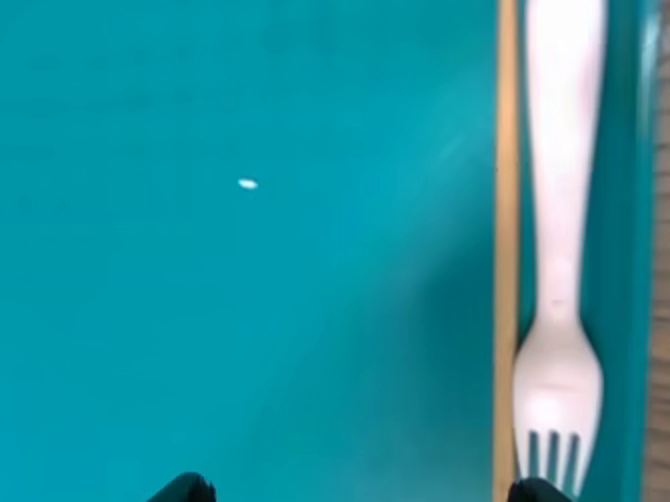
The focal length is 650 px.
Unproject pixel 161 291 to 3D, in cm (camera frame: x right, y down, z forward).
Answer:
(-6.4, 1.5, 24.1)

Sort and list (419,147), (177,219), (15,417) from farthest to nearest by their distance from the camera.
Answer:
(15,417) > (177,219) > (419,147)

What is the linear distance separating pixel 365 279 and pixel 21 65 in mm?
157

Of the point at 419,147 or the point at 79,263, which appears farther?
the point at 79,263

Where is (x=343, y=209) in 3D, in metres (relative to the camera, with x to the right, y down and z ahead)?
(0.003, -0.014, 0.217)

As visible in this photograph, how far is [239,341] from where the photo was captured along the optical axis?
0.763 ft

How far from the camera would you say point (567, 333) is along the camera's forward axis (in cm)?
19.4

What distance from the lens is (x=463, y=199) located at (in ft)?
0.671

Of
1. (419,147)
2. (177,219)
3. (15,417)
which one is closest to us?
(419,147)

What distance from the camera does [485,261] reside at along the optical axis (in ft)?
0.669

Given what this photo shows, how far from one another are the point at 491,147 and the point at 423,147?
0.070 ft

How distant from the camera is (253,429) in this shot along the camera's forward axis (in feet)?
0.765

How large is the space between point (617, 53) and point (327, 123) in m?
0.091

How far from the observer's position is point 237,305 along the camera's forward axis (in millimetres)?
232

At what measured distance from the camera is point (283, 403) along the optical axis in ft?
0.750

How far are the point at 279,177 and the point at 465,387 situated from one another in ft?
0.308

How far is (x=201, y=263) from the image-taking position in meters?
0.235

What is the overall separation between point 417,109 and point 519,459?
117mm

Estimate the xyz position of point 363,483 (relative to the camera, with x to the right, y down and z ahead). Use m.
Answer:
(0.010, 0.080, 0.221)

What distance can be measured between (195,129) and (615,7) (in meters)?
0.141

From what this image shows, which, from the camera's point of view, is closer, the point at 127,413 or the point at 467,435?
the point at 467,435

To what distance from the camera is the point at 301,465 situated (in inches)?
8.98

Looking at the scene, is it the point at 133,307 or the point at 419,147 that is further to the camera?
the point at 133,307
